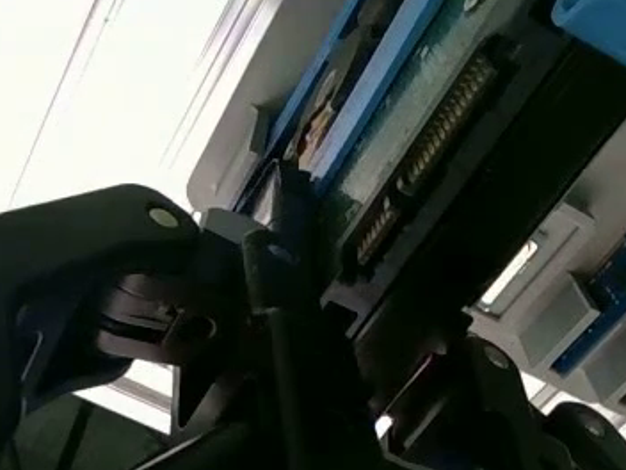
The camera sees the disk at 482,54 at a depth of 10 centimeters.
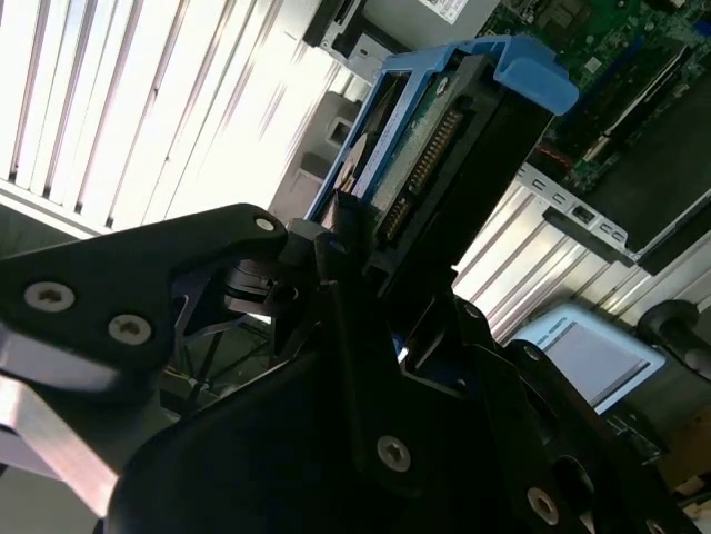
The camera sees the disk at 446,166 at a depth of 11 centimeters.
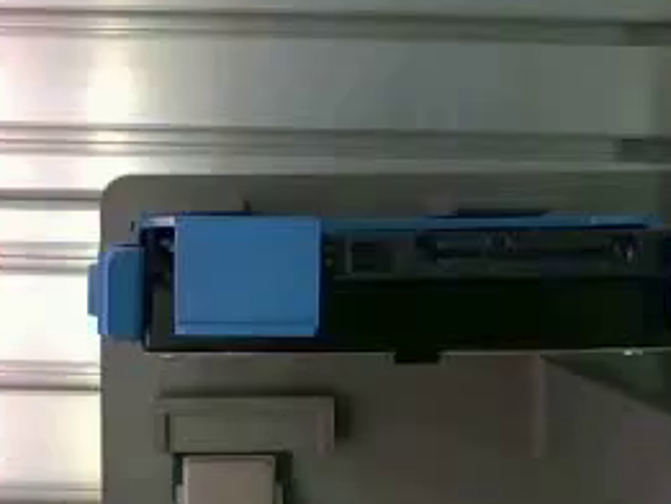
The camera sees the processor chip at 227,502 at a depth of 33 centimeters.
